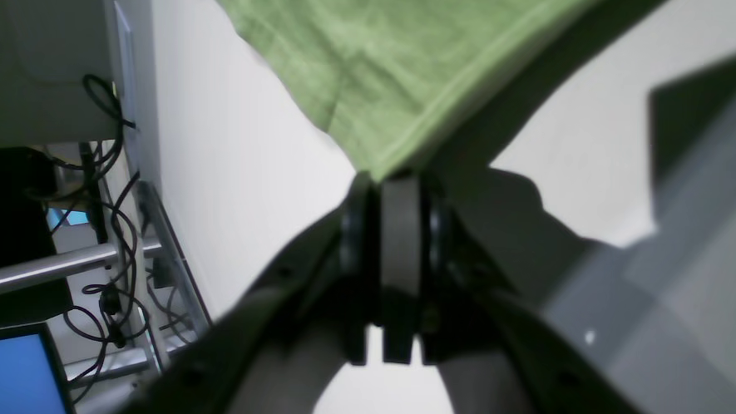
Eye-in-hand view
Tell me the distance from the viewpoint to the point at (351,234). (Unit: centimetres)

9.3 centimetres from the camera.

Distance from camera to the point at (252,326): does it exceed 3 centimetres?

Yes

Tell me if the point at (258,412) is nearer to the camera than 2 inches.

No

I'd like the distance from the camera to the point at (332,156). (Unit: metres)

I'd say 0.194 metres.

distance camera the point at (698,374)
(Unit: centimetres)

It's 8.5 centimetres away.

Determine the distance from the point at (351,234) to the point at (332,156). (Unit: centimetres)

Estimated: 10.5 centimetres.

